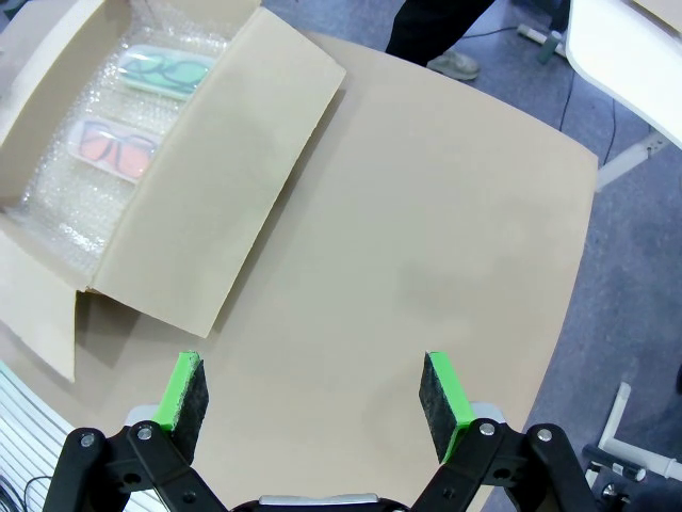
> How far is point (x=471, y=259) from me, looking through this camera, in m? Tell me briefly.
Its depth is about 0.401 m.
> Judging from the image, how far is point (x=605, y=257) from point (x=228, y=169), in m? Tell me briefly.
Around 1.527 m, point to point.
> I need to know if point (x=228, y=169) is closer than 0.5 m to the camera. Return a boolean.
True
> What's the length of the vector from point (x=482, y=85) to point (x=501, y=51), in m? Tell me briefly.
It's about 0.260 m.
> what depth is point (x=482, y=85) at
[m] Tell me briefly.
It's roughly 1.454 m from the lens.
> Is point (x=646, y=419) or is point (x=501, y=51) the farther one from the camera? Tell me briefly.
My answer is point (x=501, y=51).
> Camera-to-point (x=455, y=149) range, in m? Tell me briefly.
Estimated at 0.423 m.
